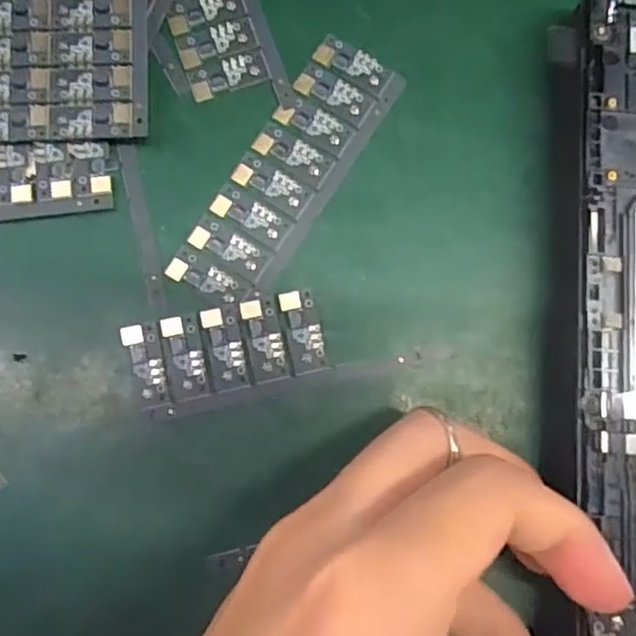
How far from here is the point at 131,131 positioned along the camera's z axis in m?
0.201

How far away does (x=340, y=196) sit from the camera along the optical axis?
0.679 ft

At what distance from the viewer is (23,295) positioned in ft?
0.653

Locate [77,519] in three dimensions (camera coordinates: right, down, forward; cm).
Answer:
(-7.2, 6.0, 19.3)

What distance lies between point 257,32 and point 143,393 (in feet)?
0.406

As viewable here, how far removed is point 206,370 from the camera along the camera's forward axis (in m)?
0.197

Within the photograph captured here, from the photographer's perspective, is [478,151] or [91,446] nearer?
[91,446]

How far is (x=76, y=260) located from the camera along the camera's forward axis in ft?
0.658

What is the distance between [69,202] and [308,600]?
14.1cm

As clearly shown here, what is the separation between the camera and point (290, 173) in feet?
0.681

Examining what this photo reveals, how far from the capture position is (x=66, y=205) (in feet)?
0.662

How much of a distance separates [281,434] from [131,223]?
0.267 ft

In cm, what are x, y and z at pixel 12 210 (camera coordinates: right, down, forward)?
(-9.5, -3.3, 20.0)

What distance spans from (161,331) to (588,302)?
0.125 m

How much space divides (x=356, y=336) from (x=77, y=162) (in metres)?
0.103

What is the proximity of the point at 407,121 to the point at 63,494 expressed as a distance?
0.527ft

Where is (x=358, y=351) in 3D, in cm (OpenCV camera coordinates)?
(1.2, 1.0, 19.9)

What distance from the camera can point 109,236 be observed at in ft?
0.664

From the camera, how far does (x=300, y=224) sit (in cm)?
20.5
